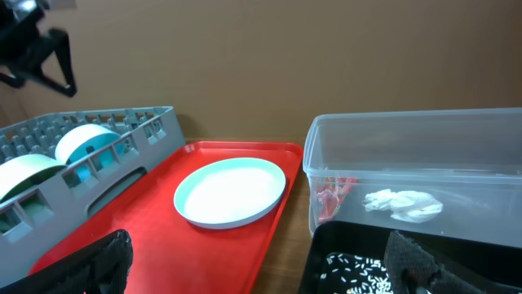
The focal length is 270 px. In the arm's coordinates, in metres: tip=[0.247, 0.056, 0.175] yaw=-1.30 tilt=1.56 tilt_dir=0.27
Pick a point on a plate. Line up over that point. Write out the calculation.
Plate: at (229, 193)
Where the gripper would land: below the image
Gap right in the image ≈ -0.075 m
Gap up in the image ≈ 0.305 m
Image right, in the arm's axes = (cos(yaw), sin(yaw)) = (cos(-1.30), sin(-1.30)) = (0.267, -0.964)
Image up, in the arm's axes = (-sin(yaw), cos(yaw)) = (0.964, 0.267)
Move = gap right · image right + gap up · image up = -0.075 · (0.267, -0.964) + 0.305 · (0.964, 0.267) = (0.274, 0.154) m
Goal = tip + move = (0.247, 0.056) + (0.274, 0.154) = (0.521, 0.210) m
Length of the move = √(0.274² + 0.154²) = 0.314 m
Already lined up (within 0.02 m)? 0.314 ≥ 0.02, so no
